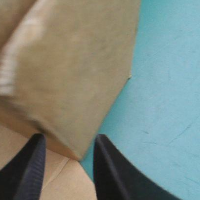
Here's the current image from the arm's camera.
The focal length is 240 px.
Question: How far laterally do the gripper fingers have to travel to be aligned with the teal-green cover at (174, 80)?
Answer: Right by 106 millimeters.

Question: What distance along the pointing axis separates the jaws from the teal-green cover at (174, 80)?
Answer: 126 millimeters.

